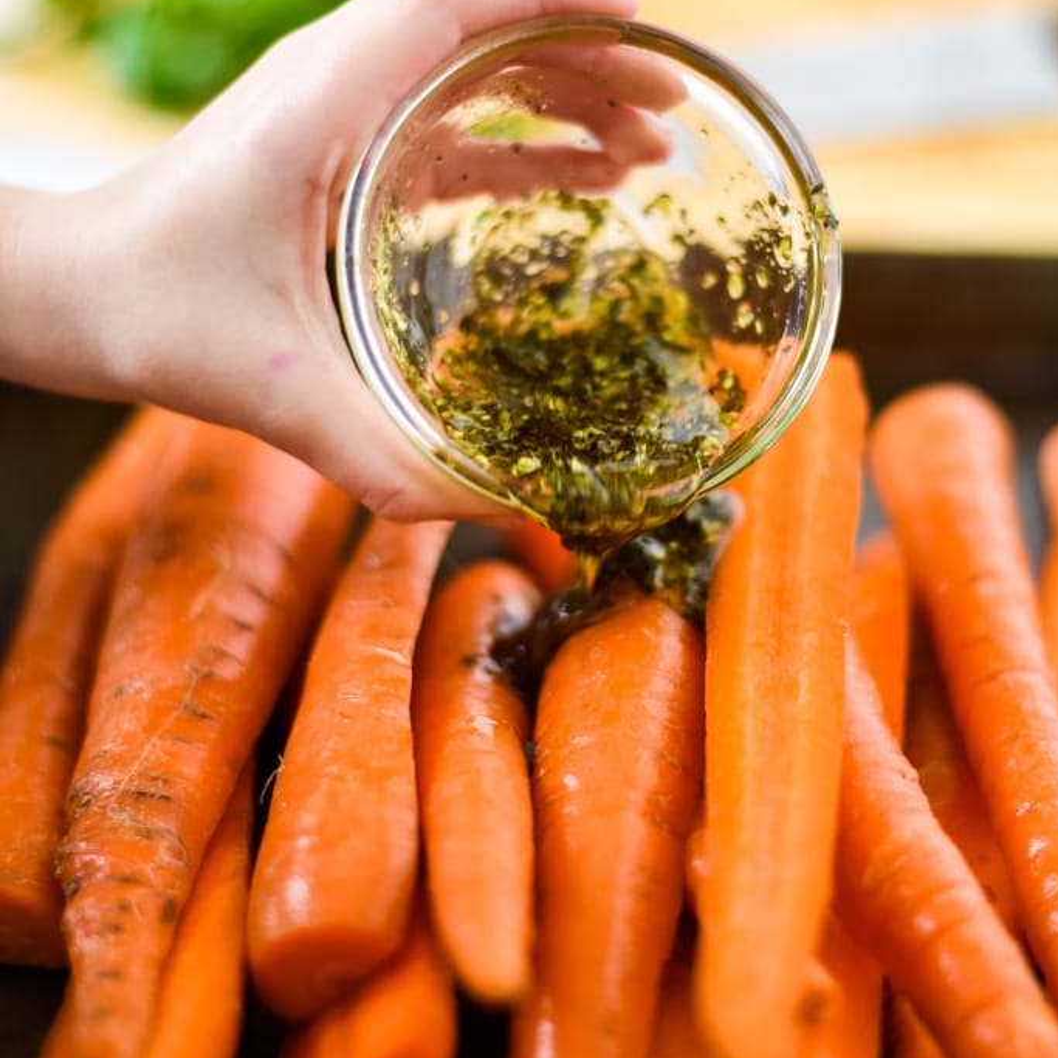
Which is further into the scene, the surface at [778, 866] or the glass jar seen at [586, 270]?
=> The glass jar seen at [586, 270].
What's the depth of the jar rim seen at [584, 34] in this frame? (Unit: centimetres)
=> Approx. 40 centimetres.
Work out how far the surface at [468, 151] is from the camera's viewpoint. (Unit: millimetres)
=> Approx. 413 millimetres.
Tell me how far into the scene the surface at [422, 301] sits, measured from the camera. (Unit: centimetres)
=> Approx. 41 centimetres.
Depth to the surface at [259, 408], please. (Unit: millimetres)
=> Approx. 383 millimetres.
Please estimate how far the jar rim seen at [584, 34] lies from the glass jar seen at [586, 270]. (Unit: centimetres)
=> Approx. 5 centimetres.
